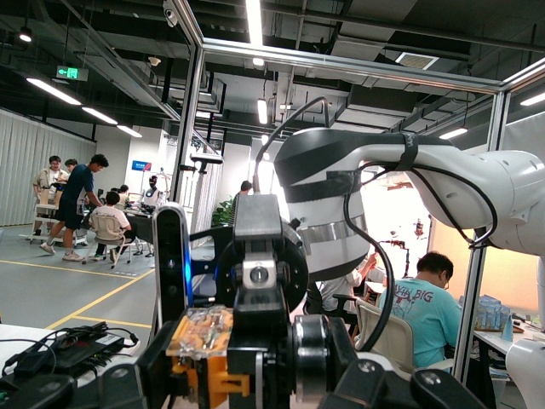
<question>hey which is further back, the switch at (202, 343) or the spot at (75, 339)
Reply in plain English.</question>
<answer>Checking the switch at (202, 343) against the spot at (75, 339), the farther from the camera turns out to be the spot at (75, 339).</answer>
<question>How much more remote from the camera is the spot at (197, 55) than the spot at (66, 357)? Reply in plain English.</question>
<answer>The depth offset of the spot at (197, 55) relative to the spot at (66, 357) is 20.6 cm.</answer>
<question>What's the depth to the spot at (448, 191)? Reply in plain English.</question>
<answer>From the viewpoint of this photo, the spot at (448, 191) is 44.4 cm away.</answer>
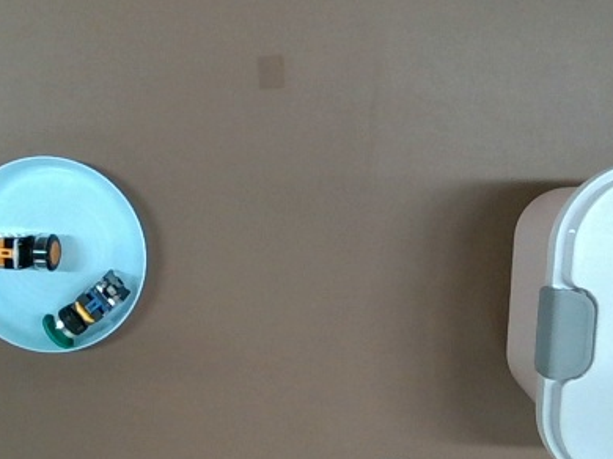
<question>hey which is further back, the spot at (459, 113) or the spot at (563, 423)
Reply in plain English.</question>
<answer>Checking the spot at (459, 113) against the spot at (563, 423), the farther from the camera turns out to be the spot at (459, 113).</answer>
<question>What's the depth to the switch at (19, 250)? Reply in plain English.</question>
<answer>From the viewpoint of this photo, the switch at (19, 250) is 52.0 cm away.</answer>
